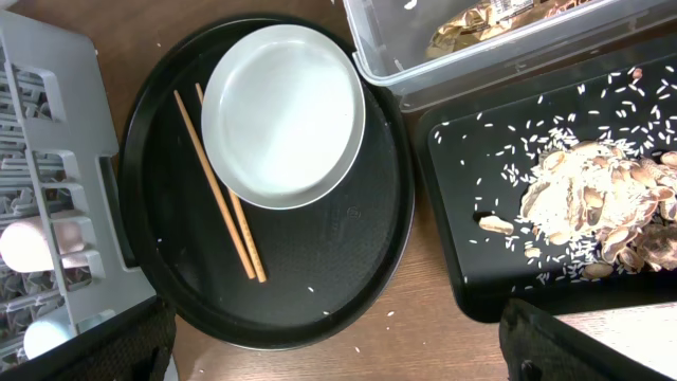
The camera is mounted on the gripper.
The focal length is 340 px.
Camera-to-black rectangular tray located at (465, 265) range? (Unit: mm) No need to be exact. 324 mm.
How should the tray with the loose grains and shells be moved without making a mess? Keep it level and move it slowly so that nothing slides off the edge.
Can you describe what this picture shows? A wooden surface seen from above holds a round black tray with a white bowl and two thin sticks, a dark tray scattered with white grains and shells, a clear plastic container, and a grey basket or rack at the left.
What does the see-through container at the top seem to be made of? Clear plastic
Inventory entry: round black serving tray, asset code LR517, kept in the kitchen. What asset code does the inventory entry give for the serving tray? The asset code given for the tray is LR517.
